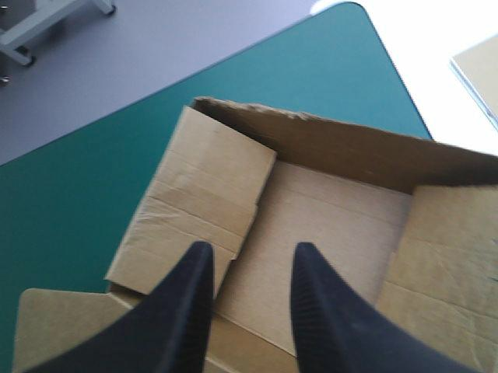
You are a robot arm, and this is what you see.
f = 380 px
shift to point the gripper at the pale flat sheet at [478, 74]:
224 mm right, 25 mm up
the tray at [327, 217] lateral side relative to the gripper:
Right
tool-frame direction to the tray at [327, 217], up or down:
Down
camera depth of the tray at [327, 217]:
390 mm
